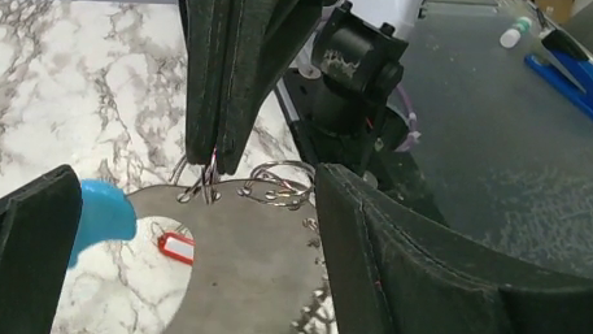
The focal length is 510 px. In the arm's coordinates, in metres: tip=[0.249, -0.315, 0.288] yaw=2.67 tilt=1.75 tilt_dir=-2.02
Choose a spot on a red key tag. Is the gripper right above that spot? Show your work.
Red key tag: pixel (178, 247)
Spot straight below the gripper: (196, 175)
Gap right in the picture ≈ 0.010 m (measured in the arm's xy plane; from this camera angle, the point appears left of the landing spot)
Gap up in the picture ≈ 0.161 m (measured in the arm's xy plane; from this camera angle, the point appears below the landing spot)
Picture right, in the arm's axes = (cos(yaw), sin(yaw)) = (cos(2.67), sin(2.67)) = (-0.891, 0.454)
Picture up, in the arm's axes = (-sin(yaw), cos(yaw)) = (-0.454, -0.891)
Move = gap right × picture right + gap up × picture up = 0.010 × (-0.891, 0.454) + 0.161 × (-0.454, -0.891) = (-0.082, -0.139) m
Target = tip + move = (0.249, -0.315) + (-0.082, -0.139) = (0.167, -0.454) m
Distance to move = √((-0.082)² + (-0.139)²) = 0.161 m
Lined up (within 0.02 m)? 0.161 ≥ 0.02, so no
